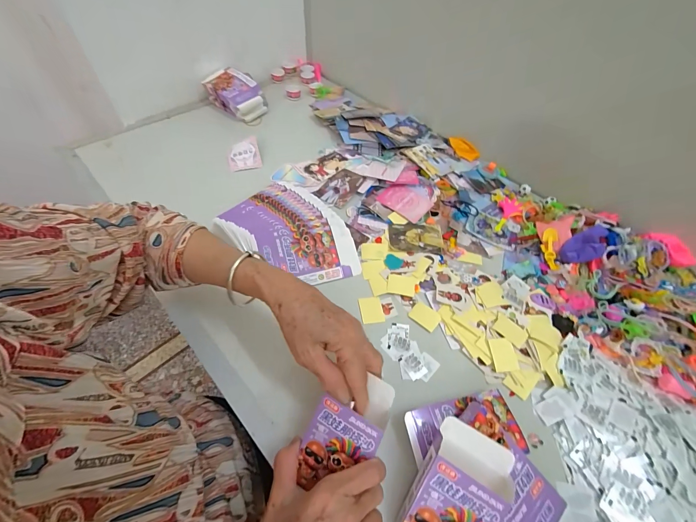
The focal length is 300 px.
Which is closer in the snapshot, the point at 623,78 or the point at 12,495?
the point at 12,495

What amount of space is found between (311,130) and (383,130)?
0.559ft

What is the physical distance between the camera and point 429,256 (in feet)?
1.55

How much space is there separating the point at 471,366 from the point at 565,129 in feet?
1.73

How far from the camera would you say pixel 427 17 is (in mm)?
407

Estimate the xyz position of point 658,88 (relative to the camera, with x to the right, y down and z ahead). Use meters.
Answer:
(0.523, -0.290, 0.503)

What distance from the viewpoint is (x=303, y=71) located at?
2.658 feet

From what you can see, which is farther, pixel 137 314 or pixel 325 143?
pixel 137 314

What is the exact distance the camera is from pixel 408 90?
24.04 inches

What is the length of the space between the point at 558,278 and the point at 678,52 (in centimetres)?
39.6

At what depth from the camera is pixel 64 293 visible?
21.4cm

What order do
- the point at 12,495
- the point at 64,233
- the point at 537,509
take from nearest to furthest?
the point at 12,495 < the point at 64,233 < the point at 537,509

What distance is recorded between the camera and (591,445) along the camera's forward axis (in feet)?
1.07

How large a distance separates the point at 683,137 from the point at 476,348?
22.31 inches

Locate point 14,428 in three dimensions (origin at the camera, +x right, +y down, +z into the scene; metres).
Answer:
(-0.176, 0.088, 0.158)

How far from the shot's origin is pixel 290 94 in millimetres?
746

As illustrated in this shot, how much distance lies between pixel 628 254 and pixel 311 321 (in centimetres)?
47.8

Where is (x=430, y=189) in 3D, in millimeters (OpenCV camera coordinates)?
(154, -135, 561)

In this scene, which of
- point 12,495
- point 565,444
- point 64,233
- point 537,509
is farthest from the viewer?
point 565,444

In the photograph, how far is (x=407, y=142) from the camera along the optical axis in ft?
2.02

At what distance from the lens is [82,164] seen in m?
0.58

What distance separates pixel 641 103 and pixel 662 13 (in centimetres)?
14.1

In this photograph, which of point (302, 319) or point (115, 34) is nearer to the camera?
point (302, 319)
